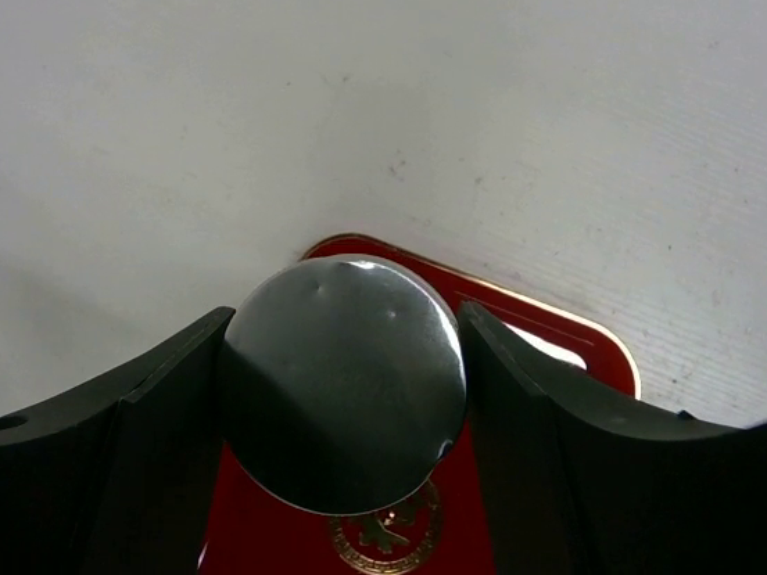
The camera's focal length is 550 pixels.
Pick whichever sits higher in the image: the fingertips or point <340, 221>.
point <340, 221>

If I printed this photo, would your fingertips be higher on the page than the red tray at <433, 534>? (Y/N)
Y

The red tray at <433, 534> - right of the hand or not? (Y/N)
Y

